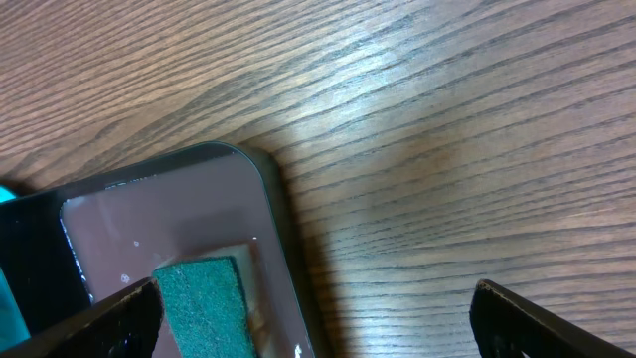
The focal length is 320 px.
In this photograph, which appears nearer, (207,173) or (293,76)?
(293,76)

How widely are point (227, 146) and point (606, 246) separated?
19.9 centimetres

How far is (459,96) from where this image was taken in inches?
6.33

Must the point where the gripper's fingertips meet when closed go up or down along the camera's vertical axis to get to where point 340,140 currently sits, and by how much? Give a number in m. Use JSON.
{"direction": "up", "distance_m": 0.055}

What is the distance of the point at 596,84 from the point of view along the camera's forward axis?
147 millimetres

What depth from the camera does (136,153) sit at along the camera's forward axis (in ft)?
0.684

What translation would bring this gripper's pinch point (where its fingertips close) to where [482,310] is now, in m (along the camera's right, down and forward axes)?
(0.047, 0.002, -0.006)

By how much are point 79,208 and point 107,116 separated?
0.070m

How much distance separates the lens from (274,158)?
189 millimetres

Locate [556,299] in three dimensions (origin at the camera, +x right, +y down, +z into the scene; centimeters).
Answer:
(12.8, 6.5, 17.0)

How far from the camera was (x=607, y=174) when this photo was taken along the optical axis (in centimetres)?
15.3

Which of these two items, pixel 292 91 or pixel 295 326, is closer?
pixel 292 91

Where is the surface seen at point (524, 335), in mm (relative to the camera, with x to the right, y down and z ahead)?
(47, 36, 72)

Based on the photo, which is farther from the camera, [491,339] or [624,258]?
[624,258]

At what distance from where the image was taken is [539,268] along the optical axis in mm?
168

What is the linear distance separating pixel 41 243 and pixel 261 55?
19.4cm

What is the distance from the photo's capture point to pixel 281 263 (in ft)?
0.647

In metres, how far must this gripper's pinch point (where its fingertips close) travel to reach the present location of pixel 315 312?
0.115

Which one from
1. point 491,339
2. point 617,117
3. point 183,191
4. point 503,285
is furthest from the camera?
point 183,191

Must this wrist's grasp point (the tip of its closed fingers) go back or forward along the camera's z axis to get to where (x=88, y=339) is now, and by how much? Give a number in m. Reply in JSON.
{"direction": "back", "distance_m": 0.029}

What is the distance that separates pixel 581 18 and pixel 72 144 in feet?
0.984

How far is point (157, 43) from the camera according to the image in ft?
0.625

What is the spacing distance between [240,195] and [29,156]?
16.6 centimetres

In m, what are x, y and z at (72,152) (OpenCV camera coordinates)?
(-0.167, -0.017, 0.220)

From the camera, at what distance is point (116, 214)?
21.8 centimetres

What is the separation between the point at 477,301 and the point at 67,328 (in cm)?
10.0

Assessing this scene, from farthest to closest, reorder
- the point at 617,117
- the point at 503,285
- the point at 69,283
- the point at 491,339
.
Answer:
the point at 69,283, the point at 503,285, the point at 617,117, the point at 491,339
